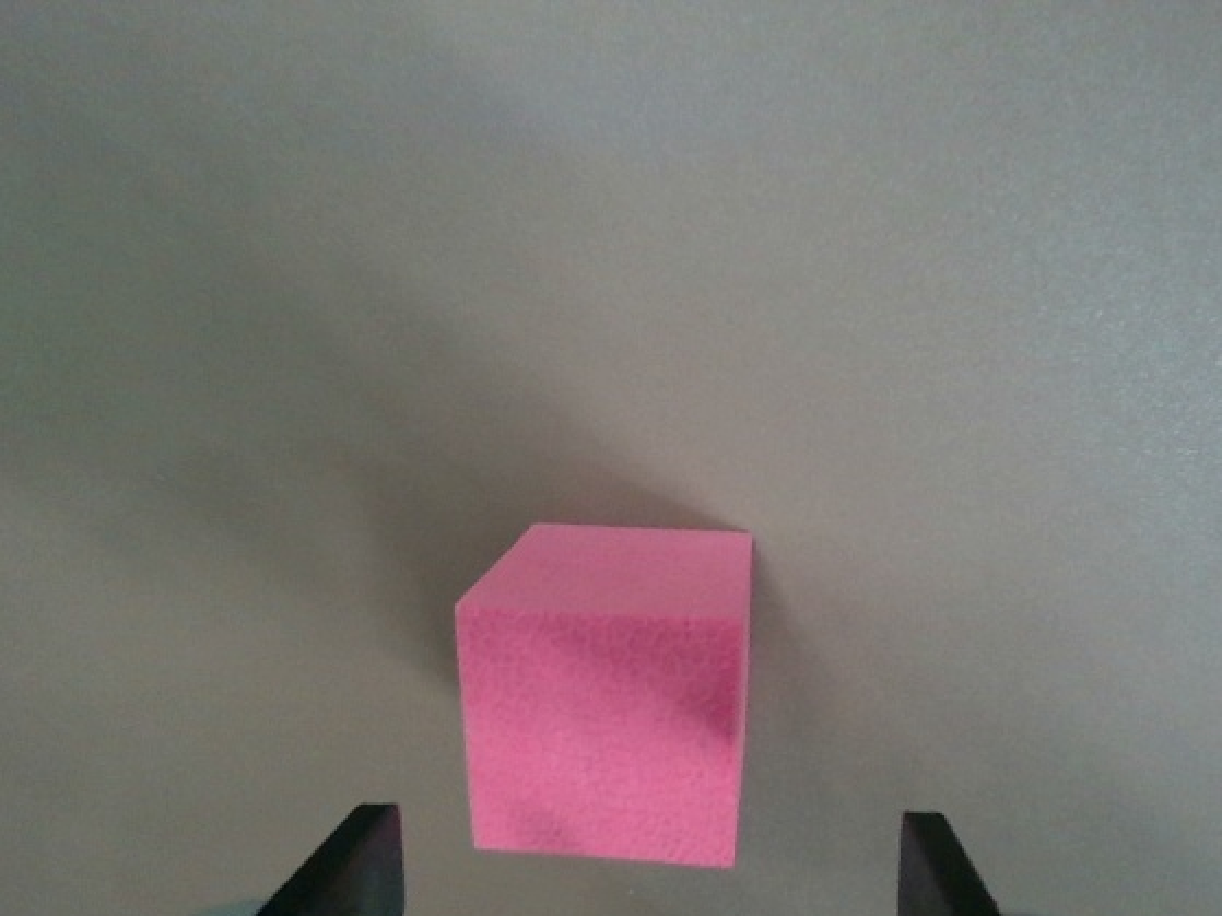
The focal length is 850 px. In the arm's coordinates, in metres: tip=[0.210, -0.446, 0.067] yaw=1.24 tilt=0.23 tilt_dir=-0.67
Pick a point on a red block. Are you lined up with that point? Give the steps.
Red block: at (606, 696)
Going straight down, the gripper lands at: (661, 814)
Error right in the image ≈ -0.009 m
Error up in the image ≈ 0.027 m
Image right, in the arm's axes = (cos(yaw), sin(yaw)) = (cos(1.24), sin(1.24)) = (0.325, 0.946)
Image up, in the arm's axes = (-sin(yaw), cos(yaw)) = (-0.946, 0.325)
Move = error right · image right + error up · image up = -0.009 · (0.325, 0.946) + 0.027 · (-0.946, 0.325) = (-0.028, 0.000) m
Goal = tip + move = (0.210, -0.446) + (-0.028, 0.000) = (0.182, -0.446) m
Distance to move = √((-0.028)² + 0.000²) = 0.028 m
Lined up (within 0.02 m)? 0.028 ≥ 0.02, so no
